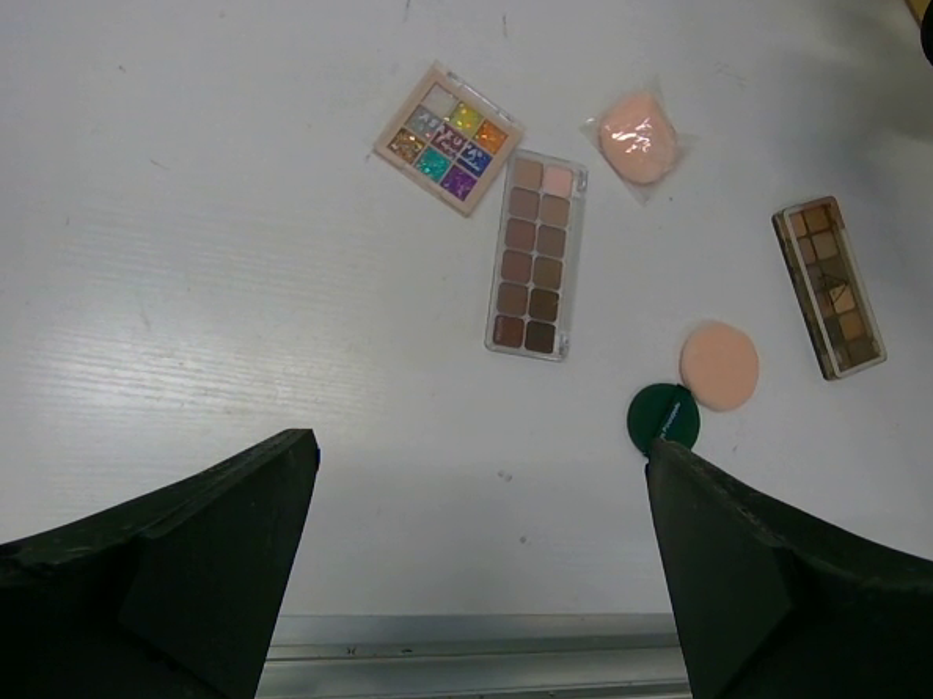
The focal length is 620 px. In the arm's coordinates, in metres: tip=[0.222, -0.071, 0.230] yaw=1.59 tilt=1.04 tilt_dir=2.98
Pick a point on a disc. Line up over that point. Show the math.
Disc: pixel (660, 415)
Where the gripper would land: (385, 456)
Offset right in the image ≈ 0.176 m
Offset up in the image ≈ 0.028 m
Image right, in the arm's axes = (cos(yaw), sin(yaw)) = (cos(1.59), sin(1.59)) = (-0.019, 1.000)
Image up, in the arm's axes = (-sin(yaw), cos(yaw)) = (-1.000, -0.019)
Move = offset right · image right + offset up · image up = 0.176 · (-0.019, 1.000) + 0.028 · (-1.000, -0.019) = (-0.031, 0.175) m
Target = tip + move = (0.222, -0.071) + (-0.031, 0.175) = (0.191, 0.104) m
Distance to move = √((-0.031)² + 0.175²) = 0.178 m
Lined up before the move (within 0.02 m)? 0.178 ≥ 0.02, so no
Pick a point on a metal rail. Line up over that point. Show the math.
Metal rail: pixel (471, 688)
Where the gripper would land: (385, 456)
Offset right in the image ≈ 0.057 m
Offset up in the image ≈ -0.140 m
Image right, in the arm's axes = (cos(yaw), sin(yaw)) = (cos(1.59), sin(1.59)) = (-0.019, 1.000)
Image up, in the arm's axes = (-sin(yaw), cos(yaw)) = (-1.000, -0.019)
Move = offset right · image right + offset up · image up = 0.057 · (-0.019, 1.000) + (-0.140) · (-1.000, -0.019) = (0.139, 0.060) m
Target = tip + move = (0.222, -0.071) + (0.139, 0.060) = (0.361, -0.011) m
Distance to move = √(0.139² + 0.060²) = 0.151 m
Lined up before the move (within 0.02 m)? 0.151 ≥ 0.02, so no
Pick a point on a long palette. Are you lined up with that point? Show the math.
Long palette: pixel (536, 253)
Where the gripper would land: (385, 456)
Offset right in the image ≈ 0.091 m
Offset up in the image ≈ 0.129 m
Image right, in the arm's axes = (cos(yaw), sin(yaw)) = (cos(1.59), sin(1.59)) = (-0.019, 1.000)
Image up, in the arm's axes = (-sin(yaw), cos(yaw)) = (-1.000, -0.019)
Move = offset right · image right + offset up · image up = 0.091 · (-0.019, 1.000) + 0.129 · (-1.000, -0.019) = (-0.131, 0.089) m
Target = tip + move = (0.222, -0.071) + (-0.131, 0.089) = (0.091, 0.018) m
Distance to move = √((-0.131)² + 0.089²) = 0.158 m
Lined up (within 0.02 m)? 0.158 ≥ 0.02, so no
